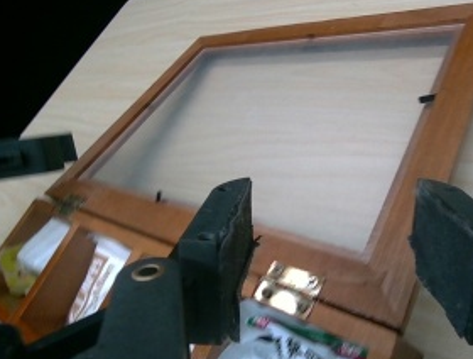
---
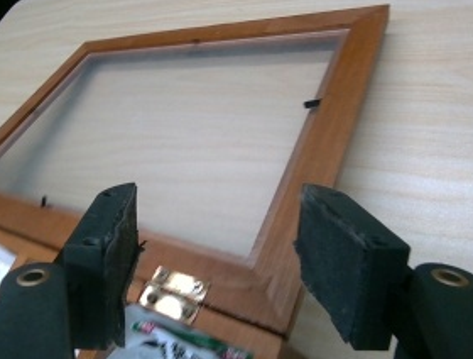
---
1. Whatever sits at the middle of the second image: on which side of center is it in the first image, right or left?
Right
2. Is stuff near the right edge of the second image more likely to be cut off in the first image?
Yes
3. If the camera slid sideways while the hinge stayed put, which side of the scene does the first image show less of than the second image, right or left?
Right
